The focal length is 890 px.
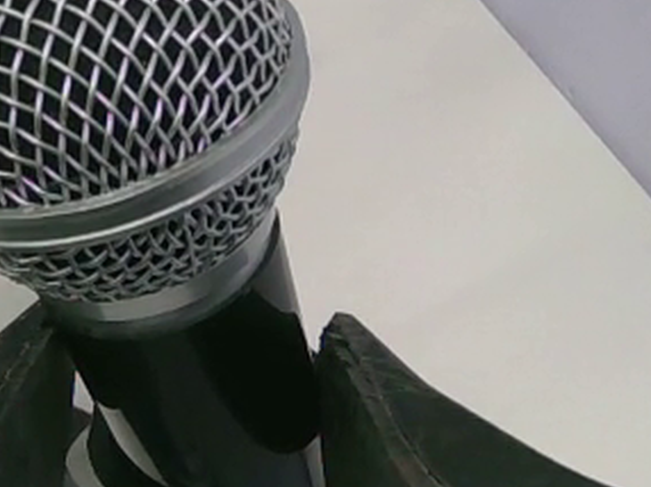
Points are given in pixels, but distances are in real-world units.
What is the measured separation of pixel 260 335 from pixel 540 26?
2.042 feet

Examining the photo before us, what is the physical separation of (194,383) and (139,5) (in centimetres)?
5.4

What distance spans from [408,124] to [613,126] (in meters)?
0.160

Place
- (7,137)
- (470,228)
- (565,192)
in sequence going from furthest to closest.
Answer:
(565,192) > (470,228) > (7,137)

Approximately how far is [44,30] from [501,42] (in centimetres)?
65.0

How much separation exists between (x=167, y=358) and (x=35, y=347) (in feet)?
0.059

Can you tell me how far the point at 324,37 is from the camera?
2.147 feet

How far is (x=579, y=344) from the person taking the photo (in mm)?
605

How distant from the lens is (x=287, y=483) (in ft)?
0.460

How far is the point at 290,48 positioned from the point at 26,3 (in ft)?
0.107

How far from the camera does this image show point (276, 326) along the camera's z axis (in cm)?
12.9

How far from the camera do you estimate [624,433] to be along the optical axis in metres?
0.586

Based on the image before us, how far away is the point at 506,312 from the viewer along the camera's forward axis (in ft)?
1.963

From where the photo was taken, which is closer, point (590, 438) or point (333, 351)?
point (333, 351)

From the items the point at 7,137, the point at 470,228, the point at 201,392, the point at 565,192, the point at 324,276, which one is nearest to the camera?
the point at 7,137

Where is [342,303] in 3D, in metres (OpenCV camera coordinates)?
(0.009, 0.037, 0.563)

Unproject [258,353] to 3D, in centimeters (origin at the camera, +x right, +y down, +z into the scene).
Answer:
(-1.0, 1.6, 12.7)

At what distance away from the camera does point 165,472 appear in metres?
0.134

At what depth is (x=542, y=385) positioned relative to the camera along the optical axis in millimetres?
582

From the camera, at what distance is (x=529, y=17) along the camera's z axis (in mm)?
701

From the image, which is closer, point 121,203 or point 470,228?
point 121,203

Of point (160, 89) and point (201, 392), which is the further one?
point (201, 392)

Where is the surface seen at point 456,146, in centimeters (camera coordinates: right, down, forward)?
(9.1, -6.9, 64.7)
